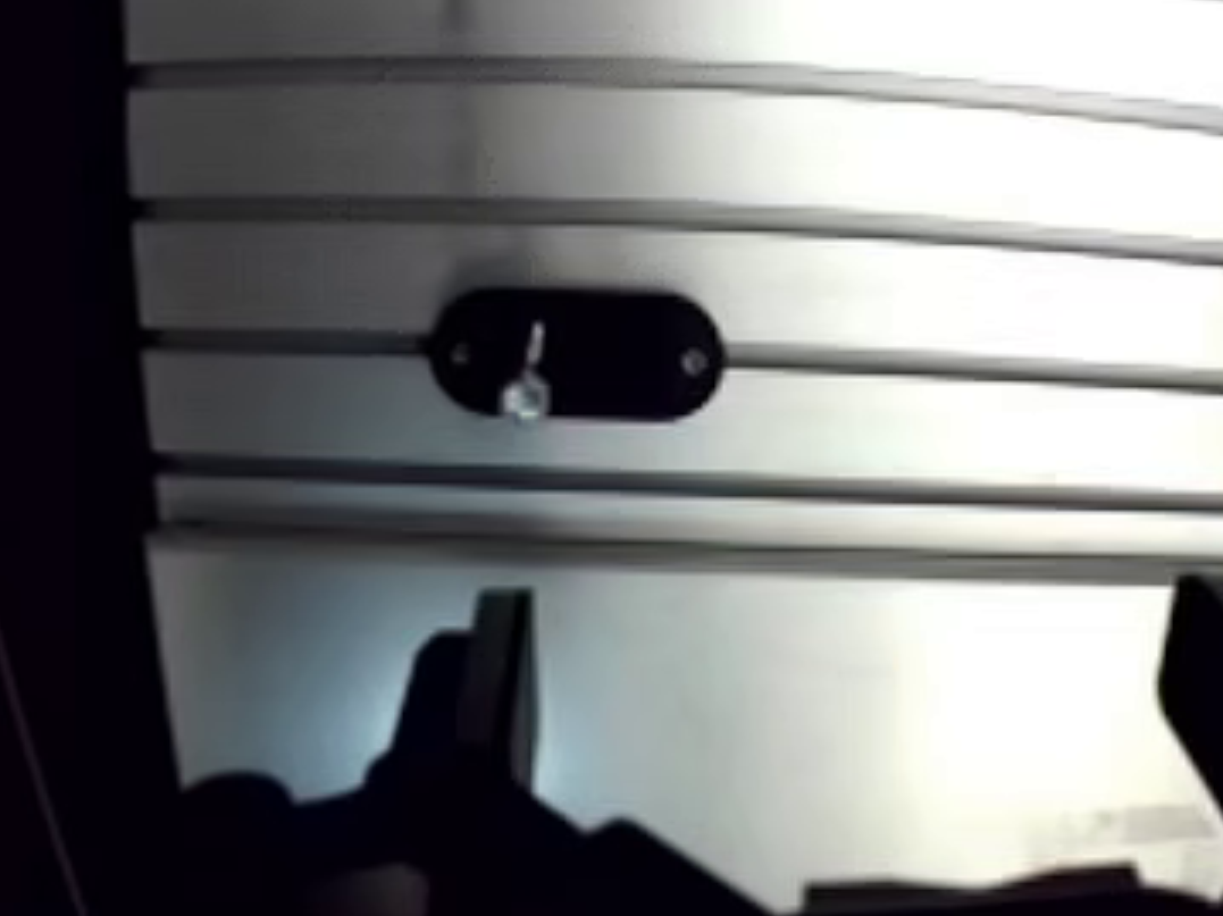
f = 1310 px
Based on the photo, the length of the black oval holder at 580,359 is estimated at 10.6 centimeters.
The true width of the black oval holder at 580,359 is 4.4 centimeters.
